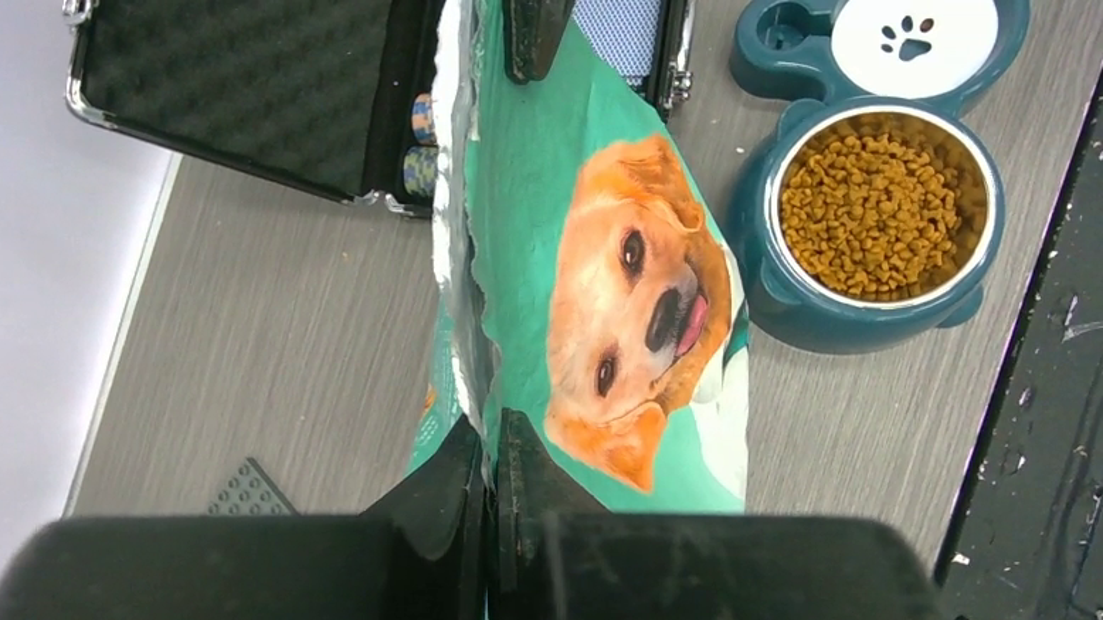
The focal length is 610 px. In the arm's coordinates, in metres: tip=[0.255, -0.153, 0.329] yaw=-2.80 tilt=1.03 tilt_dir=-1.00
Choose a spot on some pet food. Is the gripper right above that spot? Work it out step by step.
Pet food: at (871, 220)
Spot straight below the gripper: (650, 415)
Error right in the picture ≈ 0.137 m
Error up in the picture ≈ 0.111 m
Picture right, in the arm's axes = (cos(yaw), sin(yaw)) = (cos(-2.80), sin(-2.80)) = (-0.942, -0.335)
Picture up, in the arm's axes = (-sin(yaw), cos(yaw)) = (0.335, -0.942)
Move = error right × picture right + error up × picture up = 0.137 × (-0.942, -0.335) + 0.111 × (0.335, -0.942) = (-0.092, -0.150) m
New position = tip + move = (0.255, -0.153) + (-0.092, -0.150) = (0.163, -0.303) m
Distance to move = √((-0.092)² + (-0.150)²) = 0.176 m
Lined up (within 0.02 m)? 0.176 ≥ 0.02, so no
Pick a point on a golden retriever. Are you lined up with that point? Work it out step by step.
Golden retriever: at (641, 290)
Spot straight below the gripper: (650, 415)
Error right in the picture ≈ 0.031 m
Error up in the picture ≈ 0.040 m
Picture right, in the arm's axes = (cos(yaw), sin(yaw)) = (cos(-2.80), sin(-2.80)) = (-0.942, -0.335)
Picture up, in the arm's axes = (-sin(yaw), cos(yaw)) = (0.335, -0.942)
Move = error right × picture right + error up × picture up = 0.031 × (-0.942, -0.335) + 0.040 × (0.335, -0.942) = (-0.016, -0.048) m
New position = tip + move = (0.255, -0.153) + (-0.016, -0.048) = (0.239, -0.201) m
Distance to move = √((-0.016)² + (-0.048)²) = 0.051 m
Lined up (within 0.02 m)? 0.051 ≥ 0.02, so no
